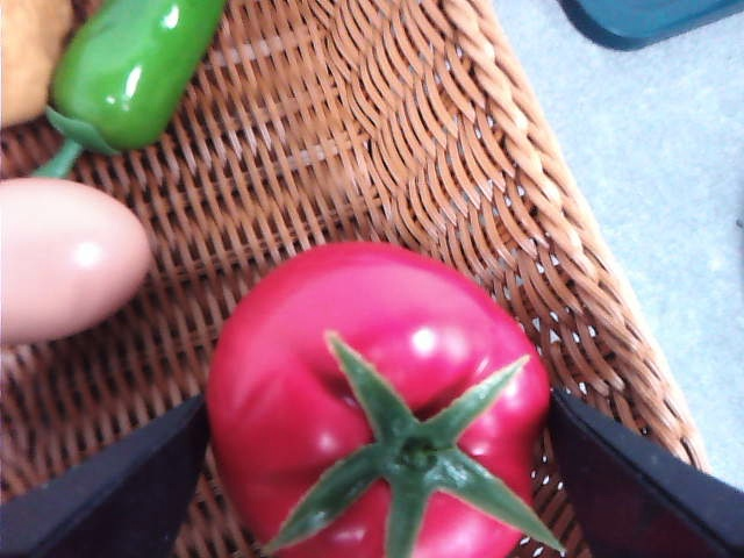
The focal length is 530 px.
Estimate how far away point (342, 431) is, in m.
0.10
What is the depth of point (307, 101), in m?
0.19
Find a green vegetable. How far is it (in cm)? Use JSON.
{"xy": [124, 70], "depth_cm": 15.3}
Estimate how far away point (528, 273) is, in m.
0.14
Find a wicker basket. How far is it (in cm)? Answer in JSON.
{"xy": [337, 119], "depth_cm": 18.8}
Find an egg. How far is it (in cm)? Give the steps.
Position in the image: (76, 256)
Edge pixels: (76, 183), (76, 331)
Size in the image = 331 - 183 = 148 px
Physical size ≈ 4.0 cm
Distance from the camera = focal length * physical size / size in the image = 530 * 4.0 / 148 = 14.3 cm
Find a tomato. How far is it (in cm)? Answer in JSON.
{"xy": [287, 417], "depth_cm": 10.1}
